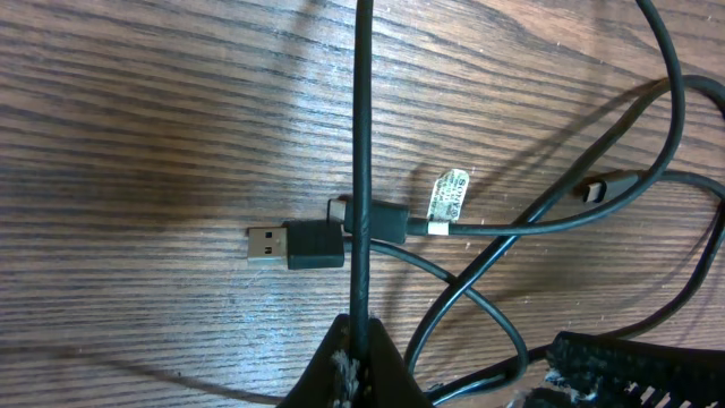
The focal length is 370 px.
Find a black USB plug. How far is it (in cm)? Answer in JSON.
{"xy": [300, 245], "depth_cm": 11.6}
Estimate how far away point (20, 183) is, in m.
0.099
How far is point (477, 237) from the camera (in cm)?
15.1
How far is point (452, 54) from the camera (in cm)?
12.9
